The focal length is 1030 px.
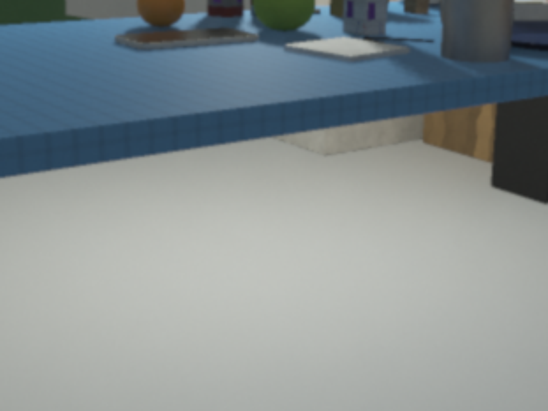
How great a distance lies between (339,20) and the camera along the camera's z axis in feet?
4.759

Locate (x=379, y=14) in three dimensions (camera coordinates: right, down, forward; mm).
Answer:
(135, -244, 1307)

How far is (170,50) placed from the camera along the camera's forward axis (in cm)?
116.2

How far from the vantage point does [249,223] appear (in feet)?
8.422

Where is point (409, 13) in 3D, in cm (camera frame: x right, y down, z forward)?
(20.6, -29.1, 154.6)

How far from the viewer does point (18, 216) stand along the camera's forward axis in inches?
102.39

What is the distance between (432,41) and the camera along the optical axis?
126.0cm

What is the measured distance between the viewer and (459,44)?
3.684 feet

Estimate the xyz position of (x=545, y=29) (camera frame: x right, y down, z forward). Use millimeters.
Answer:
(359, -233, 1342)

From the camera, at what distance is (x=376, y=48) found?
1.163 meters

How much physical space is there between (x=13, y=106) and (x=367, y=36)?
0.569 m

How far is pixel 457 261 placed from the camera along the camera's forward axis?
2318 millimetres

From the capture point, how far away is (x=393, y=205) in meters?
2.721
